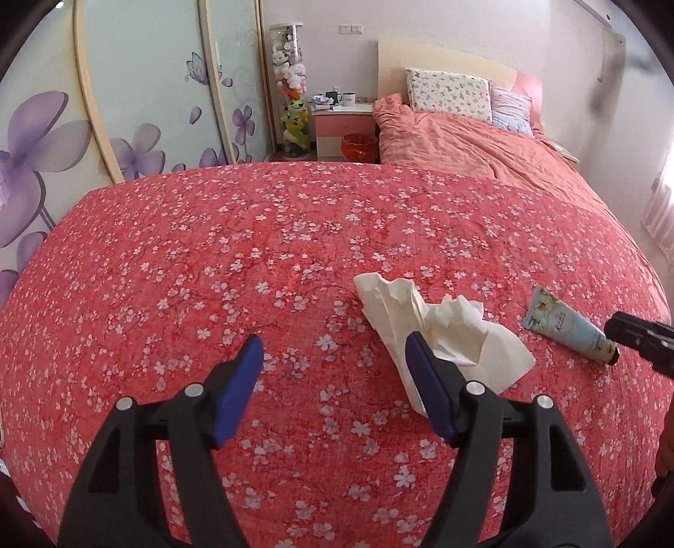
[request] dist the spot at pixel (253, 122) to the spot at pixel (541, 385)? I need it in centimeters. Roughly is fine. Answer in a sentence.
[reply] I get 194 cm.
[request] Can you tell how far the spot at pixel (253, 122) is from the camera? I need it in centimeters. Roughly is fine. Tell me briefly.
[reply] Estimated at 152 cm.
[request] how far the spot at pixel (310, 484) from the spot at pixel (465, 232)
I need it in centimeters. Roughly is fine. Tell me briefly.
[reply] Roughly 25 cm in a straight line.
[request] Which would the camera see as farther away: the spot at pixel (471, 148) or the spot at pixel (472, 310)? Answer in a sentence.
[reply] The spot at pixel (471, 148) lies farther out.
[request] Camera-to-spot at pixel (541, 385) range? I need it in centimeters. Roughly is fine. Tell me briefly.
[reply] Estimated at 13 cm.
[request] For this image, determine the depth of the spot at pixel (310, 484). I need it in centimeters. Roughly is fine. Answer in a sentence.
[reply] The camera is 11 cm from the spot at pixel (310, 484).
